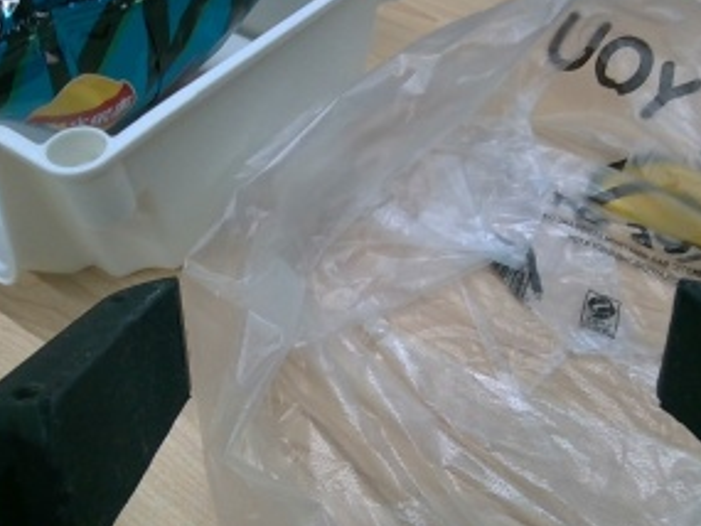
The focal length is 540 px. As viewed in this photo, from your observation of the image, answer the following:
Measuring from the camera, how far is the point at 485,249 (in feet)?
0.74

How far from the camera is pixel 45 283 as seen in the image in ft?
0.71

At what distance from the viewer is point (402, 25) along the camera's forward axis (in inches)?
13.54

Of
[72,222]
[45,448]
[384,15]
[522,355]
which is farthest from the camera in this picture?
[384,15]

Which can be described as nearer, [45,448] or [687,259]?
[45,448]

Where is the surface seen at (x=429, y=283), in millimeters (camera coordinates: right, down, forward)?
(32, 8, 216)

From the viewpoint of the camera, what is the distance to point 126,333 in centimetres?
7.5

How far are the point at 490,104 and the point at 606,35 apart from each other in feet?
0.23

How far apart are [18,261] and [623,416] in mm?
217

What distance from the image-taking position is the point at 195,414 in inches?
7.25

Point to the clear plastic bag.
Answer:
(544, 340)

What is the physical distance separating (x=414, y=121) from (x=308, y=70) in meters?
0.05

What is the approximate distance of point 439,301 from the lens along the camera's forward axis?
213 millimetres

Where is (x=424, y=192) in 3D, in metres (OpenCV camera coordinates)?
(0.032, -0.030, 0.231)

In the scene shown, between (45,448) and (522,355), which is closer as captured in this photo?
(45,448)

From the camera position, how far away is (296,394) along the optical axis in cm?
18.5

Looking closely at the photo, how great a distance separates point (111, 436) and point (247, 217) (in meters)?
0.11

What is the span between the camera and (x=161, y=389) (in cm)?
8.5
